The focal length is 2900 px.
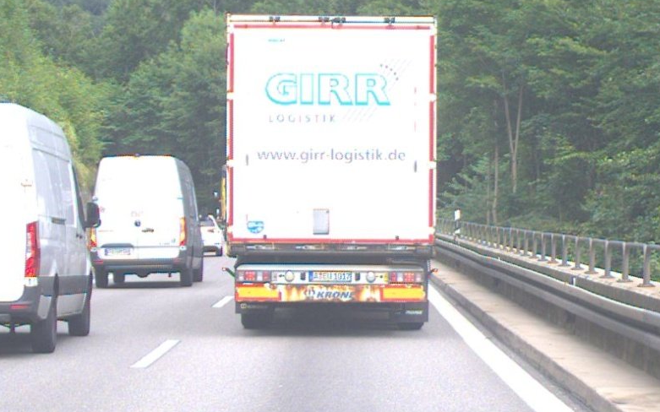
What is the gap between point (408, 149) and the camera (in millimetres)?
34422

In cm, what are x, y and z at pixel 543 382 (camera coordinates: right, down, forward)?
(195, 160, 2637)

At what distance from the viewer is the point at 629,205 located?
74.7 metres

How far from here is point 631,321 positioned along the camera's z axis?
91.0 feet

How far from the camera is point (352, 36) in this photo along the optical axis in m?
34.4

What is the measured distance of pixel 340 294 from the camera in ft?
114

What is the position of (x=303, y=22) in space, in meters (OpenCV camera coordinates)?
(-0.31, -2.17, 34.42)

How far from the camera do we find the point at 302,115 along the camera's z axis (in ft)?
113

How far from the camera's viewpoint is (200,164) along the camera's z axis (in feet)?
187

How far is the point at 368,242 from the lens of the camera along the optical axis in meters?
34.5

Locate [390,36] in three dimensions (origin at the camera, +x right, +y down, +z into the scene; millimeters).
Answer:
(717, -1993, 34419)

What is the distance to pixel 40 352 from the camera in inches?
1126
